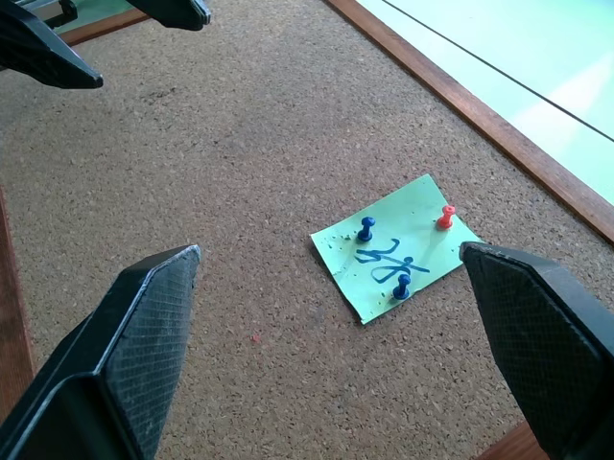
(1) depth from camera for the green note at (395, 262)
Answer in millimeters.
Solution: 185mm or so.
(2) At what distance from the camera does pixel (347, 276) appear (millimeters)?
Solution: I'd say 183mm.
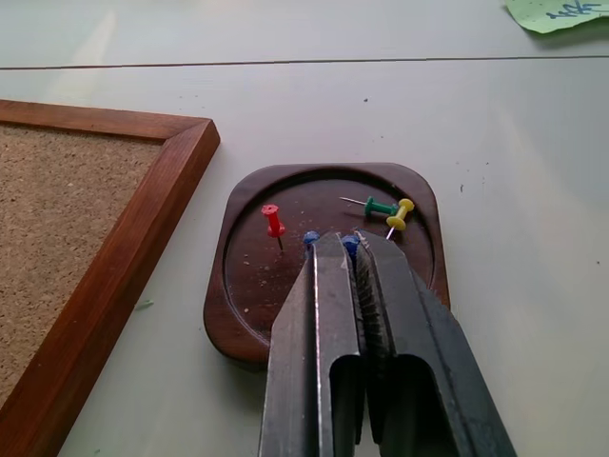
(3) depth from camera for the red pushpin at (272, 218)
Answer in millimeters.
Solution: 145mm or so.
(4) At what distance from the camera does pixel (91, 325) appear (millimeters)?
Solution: I'd say 139mm.
